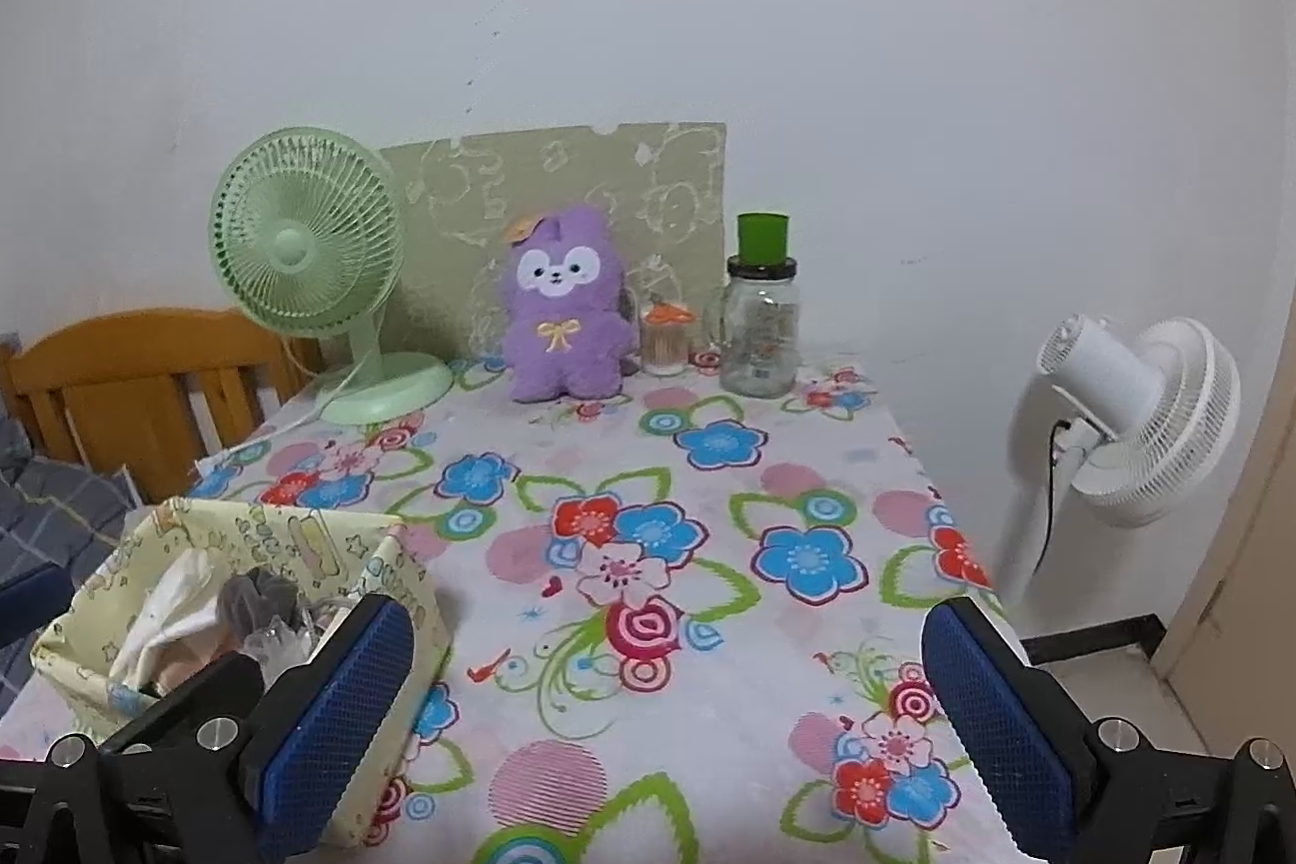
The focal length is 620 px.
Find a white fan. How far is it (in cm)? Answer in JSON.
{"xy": [1157, 401], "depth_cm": 56.6}
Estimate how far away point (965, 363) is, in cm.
77.0
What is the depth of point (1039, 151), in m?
0.632
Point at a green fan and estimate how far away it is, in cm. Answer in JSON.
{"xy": [306, 225], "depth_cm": 47.6}
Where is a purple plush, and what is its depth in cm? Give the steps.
Pixel: (567, 338)
Opposite edges: (507, 315), (619, 297)
Apparent size = √((619 − 507)² + (315 − 297)²) = 113 px
Real size ≈ 12.2 cm
Depth = focal length × real size / apparent size = 620 × 12.2 / 113 = 66.9 cm
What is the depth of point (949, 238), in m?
0.695
